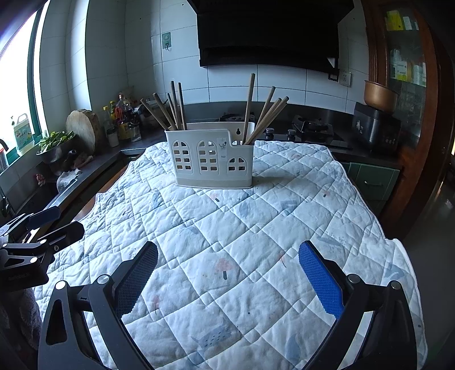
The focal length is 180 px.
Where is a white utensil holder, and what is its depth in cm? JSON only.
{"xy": [207, 159], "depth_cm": 37.1}
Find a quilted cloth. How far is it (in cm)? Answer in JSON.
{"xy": [228, 297], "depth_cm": 20.7}
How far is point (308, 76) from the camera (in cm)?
86.4
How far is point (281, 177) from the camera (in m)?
0.44
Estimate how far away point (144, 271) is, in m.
0.09
